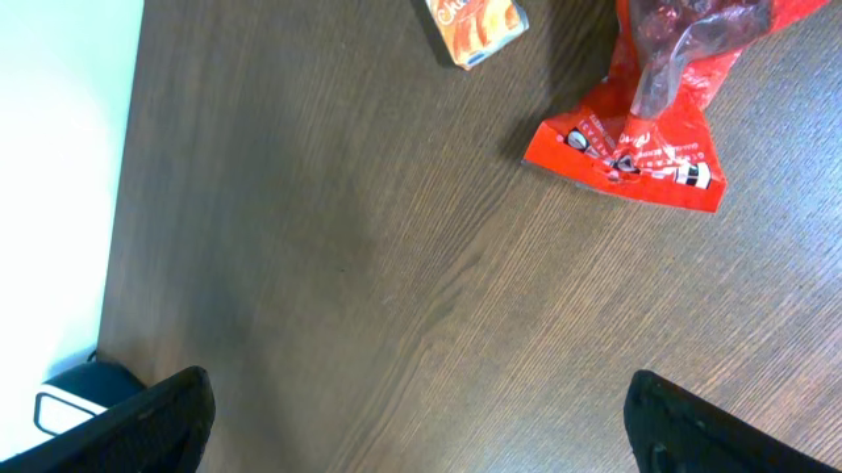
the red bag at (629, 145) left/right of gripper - right
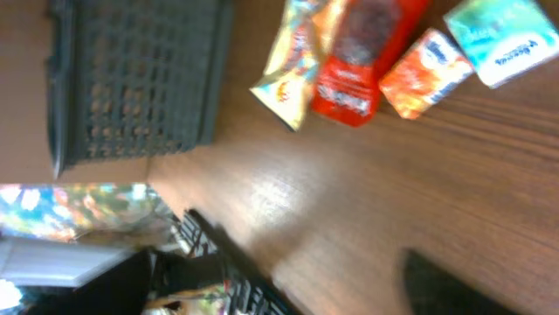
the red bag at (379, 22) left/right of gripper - right
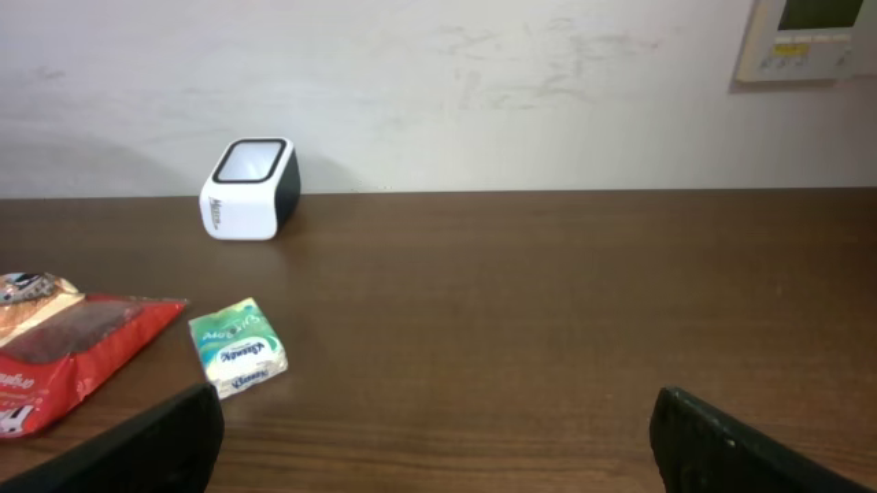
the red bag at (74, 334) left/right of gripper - left
